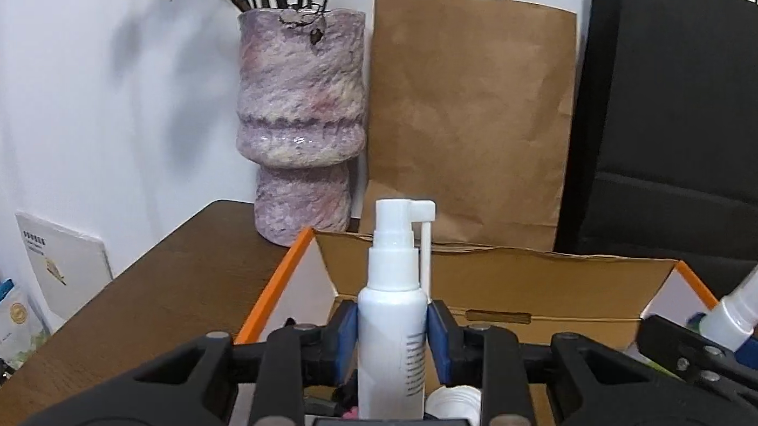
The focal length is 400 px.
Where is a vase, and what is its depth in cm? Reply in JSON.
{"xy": [301, 104], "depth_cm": 34.2}
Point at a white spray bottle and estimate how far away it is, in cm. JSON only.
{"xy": [394, 299], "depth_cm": 13.8}
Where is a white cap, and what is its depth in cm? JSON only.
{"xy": [394, 258], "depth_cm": 14.4}
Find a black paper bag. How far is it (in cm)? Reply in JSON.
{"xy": [694, 97], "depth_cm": 27.9}
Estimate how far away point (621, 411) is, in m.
0.057
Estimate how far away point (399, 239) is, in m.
0.147
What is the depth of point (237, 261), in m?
0.390
